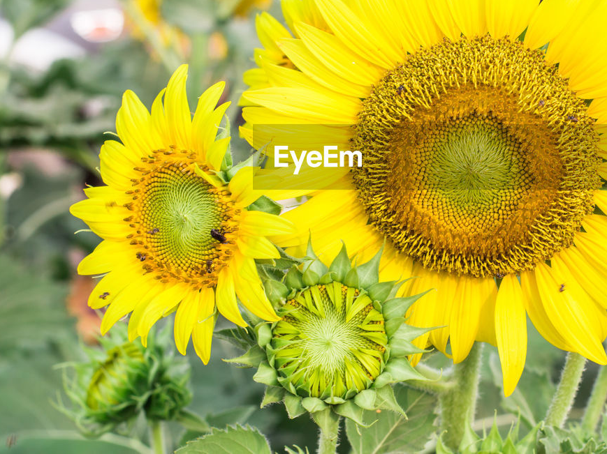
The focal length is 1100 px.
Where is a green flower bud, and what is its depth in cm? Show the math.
Position in the image: (333, 342)
Edge pixels: (264, 397), (406, 298)
Apparent span = √((406 − 264)² + (397 − 298)²) = 173 px
Actual span ≈ 6.9 cm
Distance = focal length × actual span / apparent span = 1100 × 6.9 / 173 = 43.9 cm
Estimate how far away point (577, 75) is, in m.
0.443
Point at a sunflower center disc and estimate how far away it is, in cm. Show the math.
Position in the image: (476, 158)
Edge pixels: (365, 100), (587, 214)
Apparent span = √((587 − 365)² + (214 − 100)²) = 250 px
Actual span ≈ 10.3 cm
Distance = focal length × actual span / apparent span = 1100 × 10.3 / 250 = 45.3 cm
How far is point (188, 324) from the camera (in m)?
0.418
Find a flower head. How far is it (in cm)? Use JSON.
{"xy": [485, 137], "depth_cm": 45.2}
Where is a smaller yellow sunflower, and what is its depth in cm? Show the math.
Position in the image: (175, 221)
Edge pixels: (170, 79), (205, 360)
Apparent span = √((205 − 170)² + (360 − 79)²) = 283 px
Actual span ≈ 11.0 cm
Distance = focal length × actual span / apparent span = 1100 × 11.0 / 283 = 42.8 cm
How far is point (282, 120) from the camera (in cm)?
44.1
